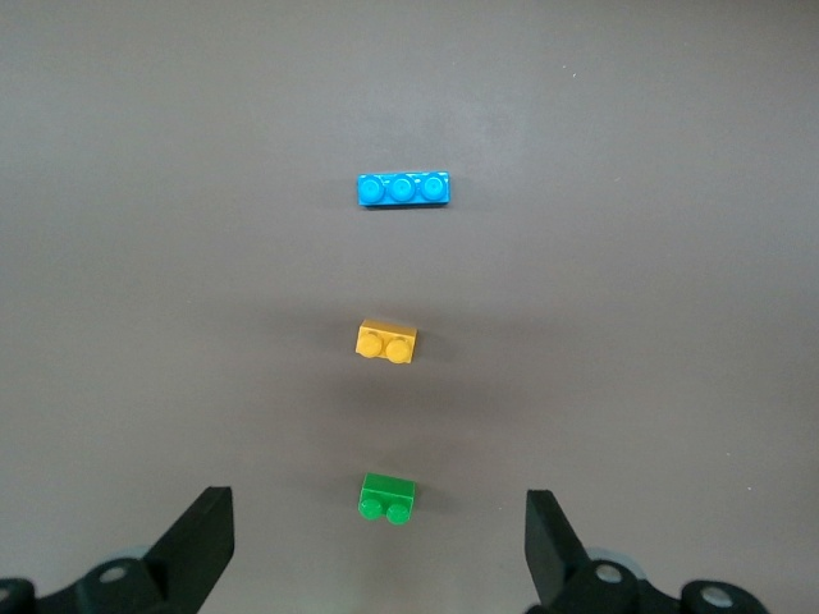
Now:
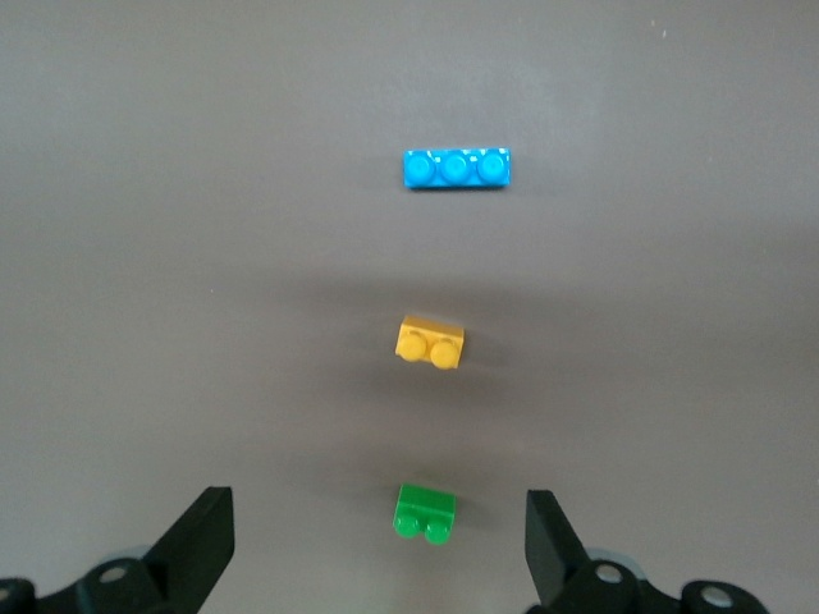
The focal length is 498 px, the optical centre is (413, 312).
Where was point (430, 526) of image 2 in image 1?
[391, 508]
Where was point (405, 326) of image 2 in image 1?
[363, 328]
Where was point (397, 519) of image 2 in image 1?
[361, 503]
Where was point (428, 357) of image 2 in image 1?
[384, 354]
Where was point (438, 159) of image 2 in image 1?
[387, 181]
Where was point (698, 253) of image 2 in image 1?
[613, 258]
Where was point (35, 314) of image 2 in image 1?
[21, 326]
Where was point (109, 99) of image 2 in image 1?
[94, 131]
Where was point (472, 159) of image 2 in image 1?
[416, 181]
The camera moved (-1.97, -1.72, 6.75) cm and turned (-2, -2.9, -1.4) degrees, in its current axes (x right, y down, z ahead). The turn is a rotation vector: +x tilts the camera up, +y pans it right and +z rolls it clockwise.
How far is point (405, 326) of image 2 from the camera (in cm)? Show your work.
In image 1: (363, 328)
Lens distortion: small
With the camera's turn undone = (363, 328) rotated by (2, 2.9, 1.4) degrees = (388, 310)
Shift in x = 388 - 405 = -17 px
Pixels from centre = 388 - 413 = -25 px
Depth = (focal length * move right - pixels from centre * move ahead) / shift = (498 * (-1.97) - (-25) * 6.75) / (-17) = (-981.06 - (-168.75)) / (-17) = -812.31 / (-17) = 47.8 cm
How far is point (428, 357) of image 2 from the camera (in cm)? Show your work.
In image 1: (384, 354)
Lens distortion: small
With the camera's turn undone = (384, 354) rotated by (2, 2.9, 1.4) degrees = (408, 336)
Shift in y = 336 - 357 = -21 px
Pixels from centre = 336 - 312 = 24 px
Depth = (focal length * move down - pixels from centre * move ahead) / shift = (498 * (-1.72) - 24 * 6.75) / (-21) = (-856.56 - 162) / (-21) = -1018.56 / (-21) = 48.5 cm
